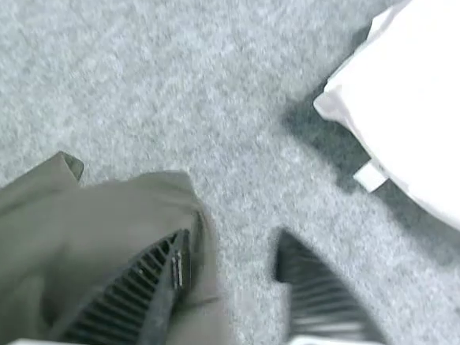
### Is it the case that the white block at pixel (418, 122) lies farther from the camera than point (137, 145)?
No.

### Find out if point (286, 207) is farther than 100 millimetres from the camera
Yes.

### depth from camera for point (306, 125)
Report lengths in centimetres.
23.8 centimetres.

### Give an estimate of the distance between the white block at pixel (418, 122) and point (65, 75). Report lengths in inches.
9.3 inches.

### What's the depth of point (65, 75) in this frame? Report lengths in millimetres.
260 millimetres.

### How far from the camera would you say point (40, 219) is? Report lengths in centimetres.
21.0 centimetres.

